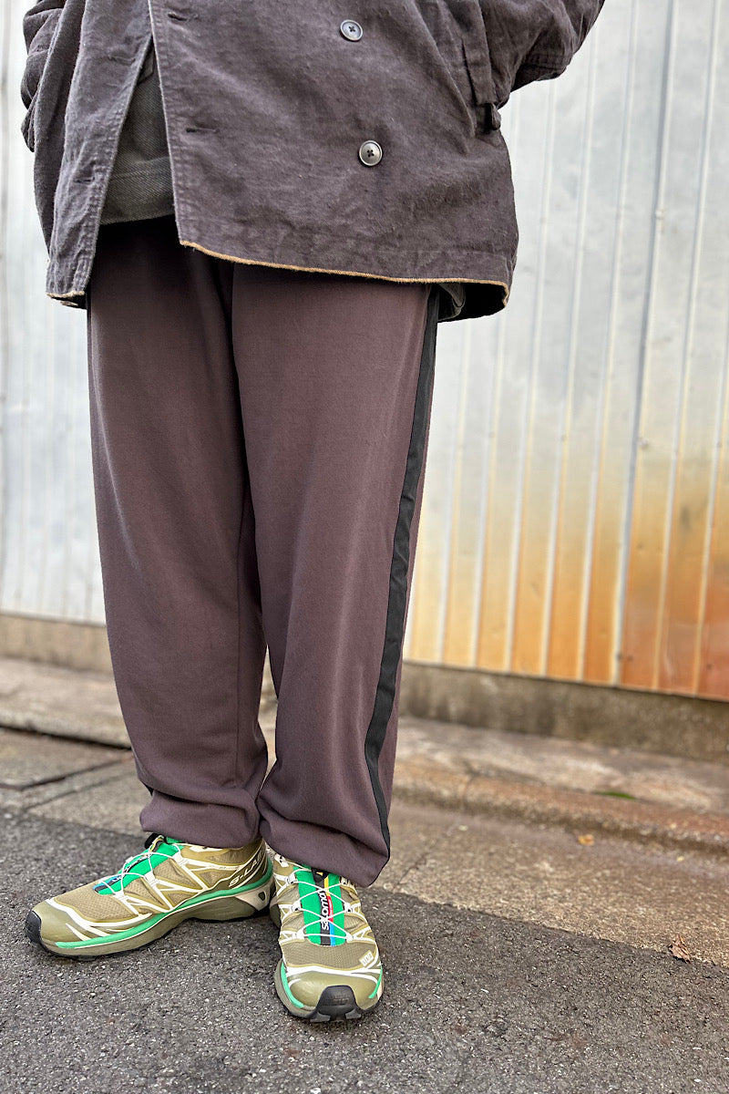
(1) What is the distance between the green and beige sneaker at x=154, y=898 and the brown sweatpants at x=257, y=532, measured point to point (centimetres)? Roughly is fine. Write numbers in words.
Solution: Forty-two centimetres
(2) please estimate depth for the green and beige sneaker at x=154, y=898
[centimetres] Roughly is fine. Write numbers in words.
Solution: One hundred forty-one centimetres
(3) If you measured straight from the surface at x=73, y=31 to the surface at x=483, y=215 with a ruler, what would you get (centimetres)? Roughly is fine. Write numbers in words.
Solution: Forty-six centimetres
